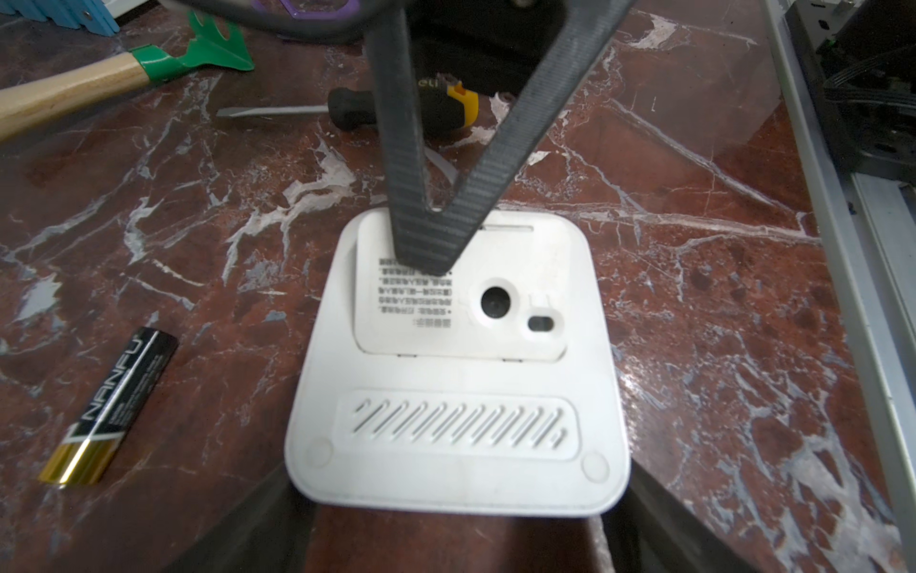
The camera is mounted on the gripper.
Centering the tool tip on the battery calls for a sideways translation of 11.7 centimetres left.
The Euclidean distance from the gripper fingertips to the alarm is 3.1 centimetres.
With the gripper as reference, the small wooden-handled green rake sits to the left.
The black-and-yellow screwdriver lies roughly 16.6 centimetres from the fingertips.
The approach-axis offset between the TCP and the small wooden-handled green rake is 16.6 centimetres.
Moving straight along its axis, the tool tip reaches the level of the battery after 1.7 centimetres.
